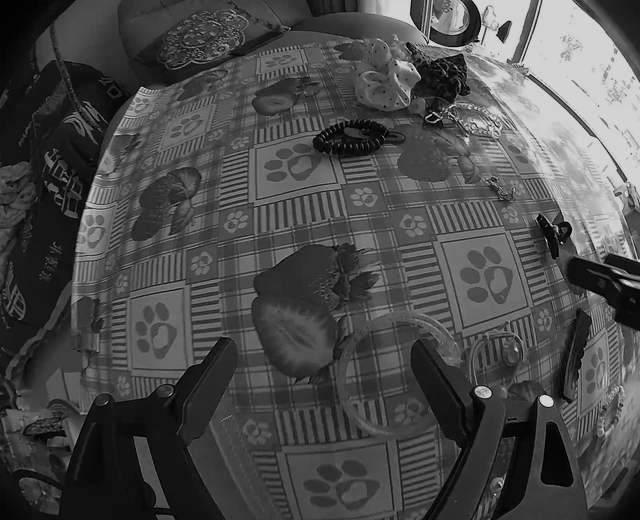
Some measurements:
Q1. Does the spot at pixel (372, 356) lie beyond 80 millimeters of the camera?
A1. Yes.

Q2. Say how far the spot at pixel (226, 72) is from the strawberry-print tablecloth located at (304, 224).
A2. Around 333 millimeters.

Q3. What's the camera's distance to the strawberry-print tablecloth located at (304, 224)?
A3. Around 173 millimeters.

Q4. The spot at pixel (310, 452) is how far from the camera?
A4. Around 126 millimeters.

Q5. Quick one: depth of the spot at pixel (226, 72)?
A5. Around 273 millimeters.

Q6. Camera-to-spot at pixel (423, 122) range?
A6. Around 200 millimeters.

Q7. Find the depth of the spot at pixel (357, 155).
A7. Around 190 millimeters.

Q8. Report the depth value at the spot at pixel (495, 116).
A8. Around 204 millimeters.

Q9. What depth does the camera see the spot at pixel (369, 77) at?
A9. Around 191 millimeters.

